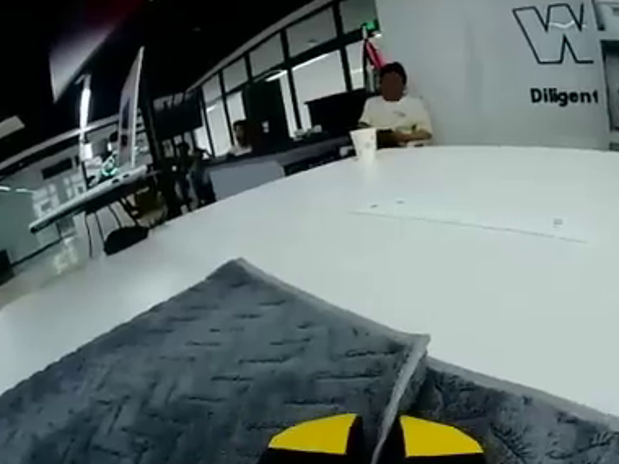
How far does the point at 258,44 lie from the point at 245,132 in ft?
7.064

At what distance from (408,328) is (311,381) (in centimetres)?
6.8

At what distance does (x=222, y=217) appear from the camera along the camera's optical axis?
616 millimetres

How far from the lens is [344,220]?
419mm

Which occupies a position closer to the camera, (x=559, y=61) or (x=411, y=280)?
(x=411, y=280)

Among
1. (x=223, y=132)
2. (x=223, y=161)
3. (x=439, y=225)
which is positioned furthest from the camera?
(x=223, y=132)

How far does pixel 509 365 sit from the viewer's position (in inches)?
5.24

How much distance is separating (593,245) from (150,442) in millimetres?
333

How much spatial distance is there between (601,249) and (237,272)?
305mm

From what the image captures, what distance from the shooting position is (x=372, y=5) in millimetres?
3133

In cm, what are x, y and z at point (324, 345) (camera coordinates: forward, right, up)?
(17.2, 0.7, -5.9)

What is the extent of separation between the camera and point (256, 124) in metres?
2.854

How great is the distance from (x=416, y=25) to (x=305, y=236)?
2620 millimetres

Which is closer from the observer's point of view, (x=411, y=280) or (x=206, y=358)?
(x=206, y=358)

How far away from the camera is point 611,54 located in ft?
4.469

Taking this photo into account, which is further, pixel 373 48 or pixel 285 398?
pixel 373 48

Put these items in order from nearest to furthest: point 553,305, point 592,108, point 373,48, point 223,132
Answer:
1. point 553,305
2. point 592,108
3. point 373,48
4. point 223,132

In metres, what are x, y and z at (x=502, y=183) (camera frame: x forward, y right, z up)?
(0.442, 0.277, 0.077)

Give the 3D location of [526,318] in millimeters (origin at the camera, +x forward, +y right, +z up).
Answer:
(160, 121, -47)

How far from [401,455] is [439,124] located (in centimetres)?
273.8

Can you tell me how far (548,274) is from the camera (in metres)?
0.195

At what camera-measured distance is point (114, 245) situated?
59.0 cm

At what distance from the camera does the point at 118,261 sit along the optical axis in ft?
1.707
